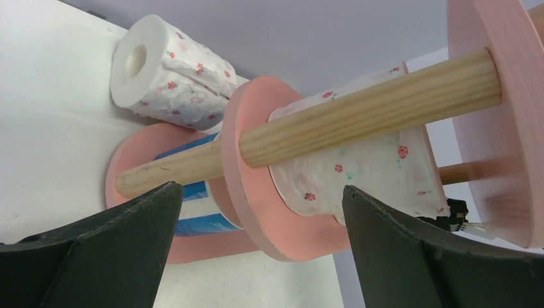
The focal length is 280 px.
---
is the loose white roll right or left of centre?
left
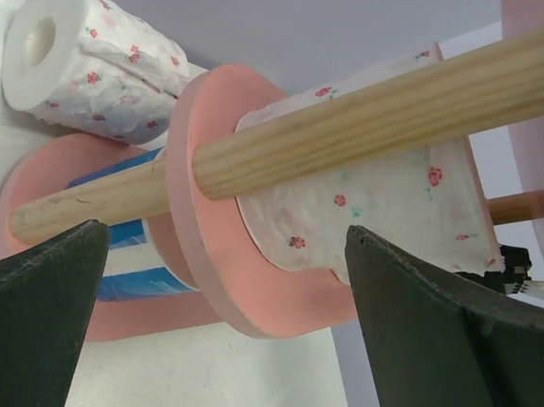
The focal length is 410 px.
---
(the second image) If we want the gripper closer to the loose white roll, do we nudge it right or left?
left
